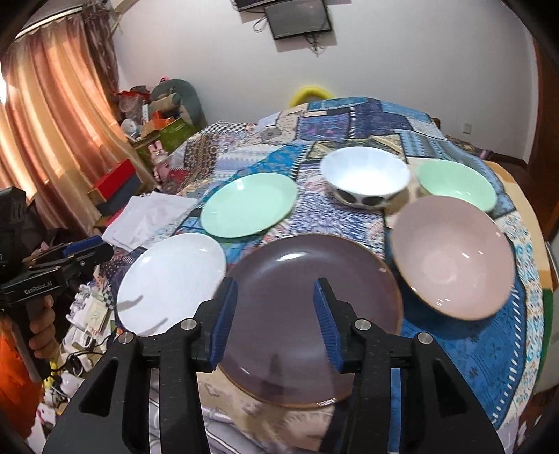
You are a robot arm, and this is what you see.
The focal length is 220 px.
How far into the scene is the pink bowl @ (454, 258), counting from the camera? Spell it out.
eight inches
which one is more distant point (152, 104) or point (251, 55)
point (152, 104)
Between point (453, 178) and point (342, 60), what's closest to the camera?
point (453, 178)
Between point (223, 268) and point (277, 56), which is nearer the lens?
point (223, 268)
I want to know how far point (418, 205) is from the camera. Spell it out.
eight inches
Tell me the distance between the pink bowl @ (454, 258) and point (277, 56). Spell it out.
sixty-three inches
